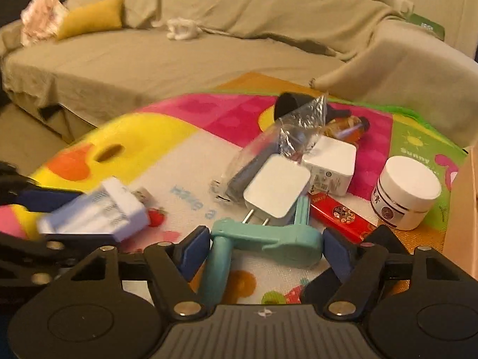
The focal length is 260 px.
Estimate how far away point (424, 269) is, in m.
0.067
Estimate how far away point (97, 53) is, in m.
0.764
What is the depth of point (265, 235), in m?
0.131
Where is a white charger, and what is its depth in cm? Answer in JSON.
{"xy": [271, 195], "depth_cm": 17.7}
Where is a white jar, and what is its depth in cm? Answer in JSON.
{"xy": [406, 190], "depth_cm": 17.6}
